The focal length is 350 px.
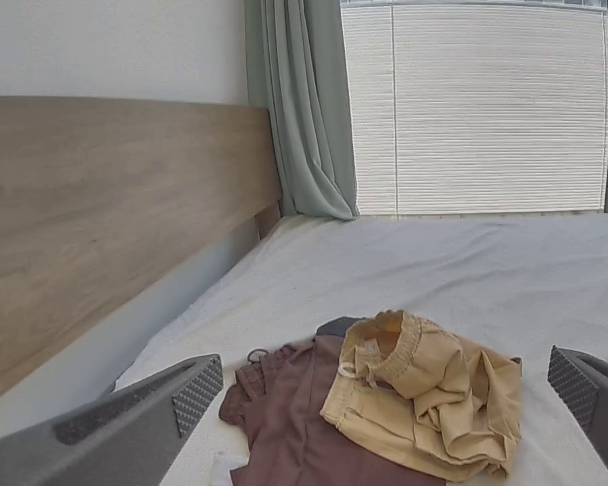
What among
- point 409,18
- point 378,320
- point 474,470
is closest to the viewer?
point 474,470

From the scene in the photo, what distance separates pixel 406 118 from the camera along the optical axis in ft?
4.580

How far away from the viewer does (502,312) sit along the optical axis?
688 mm

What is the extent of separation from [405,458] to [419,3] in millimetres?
1581

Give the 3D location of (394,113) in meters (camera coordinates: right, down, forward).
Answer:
(0.380, -0.554, 1.399)

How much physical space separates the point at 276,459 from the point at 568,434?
0.391 metres

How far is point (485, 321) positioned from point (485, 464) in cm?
37.1

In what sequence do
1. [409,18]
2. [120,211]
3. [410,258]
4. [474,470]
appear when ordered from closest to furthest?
1. [474,470]
2. [120,211]
3. [410,258]
4. [409,18]

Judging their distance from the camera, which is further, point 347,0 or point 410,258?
point 347,0

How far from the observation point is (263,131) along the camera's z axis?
4.476ft

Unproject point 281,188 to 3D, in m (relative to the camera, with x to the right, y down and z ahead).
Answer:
(-0.103, -0.231, 1.518)

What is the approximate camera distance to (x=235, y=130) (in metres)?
1.142

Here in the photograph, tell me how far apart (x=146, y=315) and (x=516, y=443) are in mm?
724

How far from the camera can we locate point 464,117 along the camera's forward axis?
1338 millimetres

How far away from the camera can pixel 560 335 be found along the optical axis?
0.569m

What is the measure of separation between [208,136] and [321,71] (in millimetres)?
579

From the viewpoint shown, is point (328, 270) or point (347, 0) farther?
point (347, 0)

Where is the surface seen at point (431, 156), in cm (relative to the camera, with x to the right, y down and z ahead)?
(55.2, -37.3, 142.3)

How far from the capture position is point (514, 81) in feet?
4.064

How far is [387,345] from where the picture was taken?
0.570m

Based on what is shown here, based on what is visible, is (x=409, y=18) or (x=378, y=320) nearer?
(x=378, y=320)

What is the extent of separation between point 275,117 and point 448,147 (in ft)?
2.471

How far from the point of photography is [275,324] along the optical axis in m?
0.747
